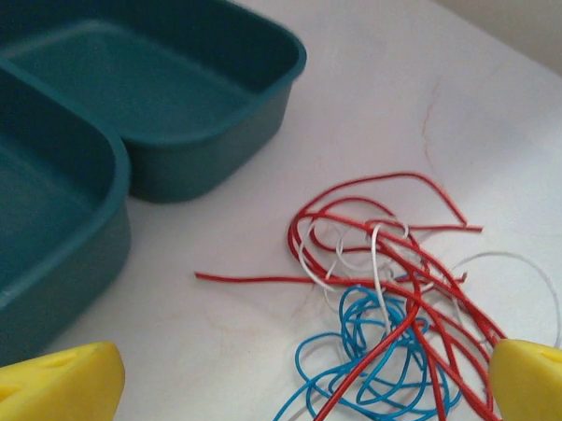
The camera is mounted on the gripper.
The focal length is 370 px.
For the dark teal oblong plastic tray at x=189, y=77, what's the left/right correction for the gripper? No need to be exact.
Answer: 0.10 metres to the left, more or less.
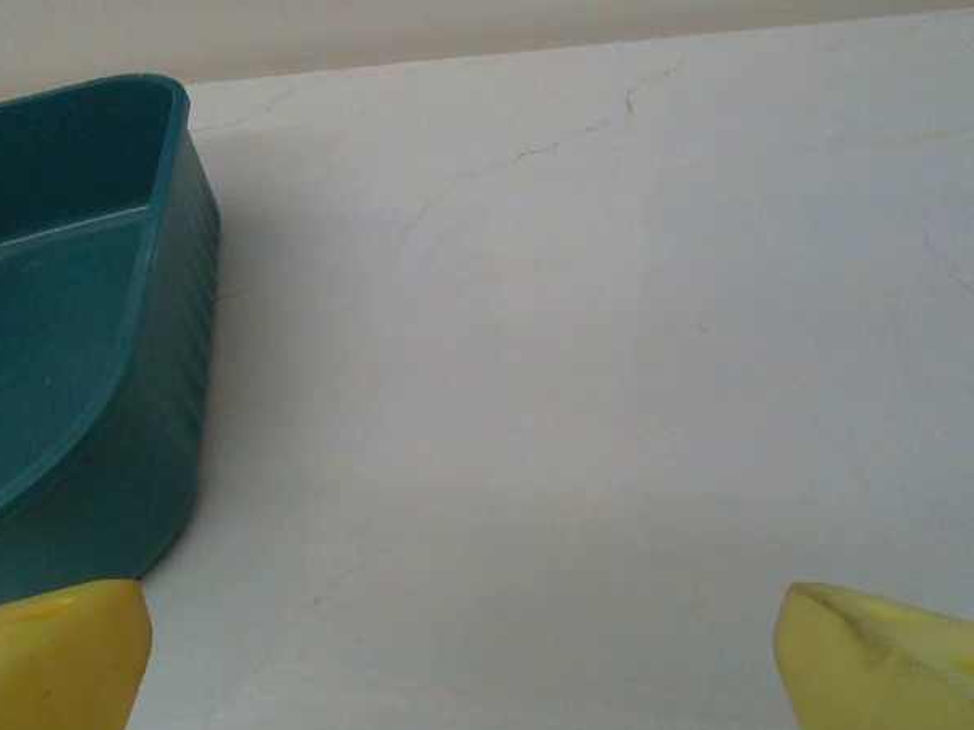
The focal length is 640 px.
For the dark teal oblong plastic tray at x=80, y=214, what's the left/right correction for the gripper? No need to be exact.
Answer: 0.19 metres to the left, more or less.
